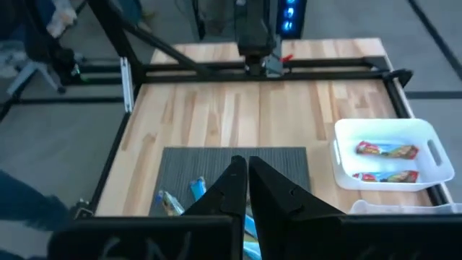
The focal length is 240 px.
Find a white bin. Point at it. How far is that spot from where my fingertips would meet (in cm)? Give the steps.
Where the fingertips would meet: pixel (252, 168), depth ≈ 10.9 cm
White bin: pixel (411, 131), depth ≈ 50.6 cm
Forward = object depth − fingertip depth = 50.6 − 10.9 = 39.7 cm
Right of the fingertips ≈ 38.7 cm
Down from the fingertips ≈ -1.2 cm
Total distance = √(forward² + right² + down²) = √(39.7² + 38.7² + (-1.2)²) = 55.5 cm
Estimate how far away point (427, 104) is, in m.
1.608
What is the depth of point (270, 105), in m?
0.654
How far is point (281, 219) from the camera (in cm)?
6.4
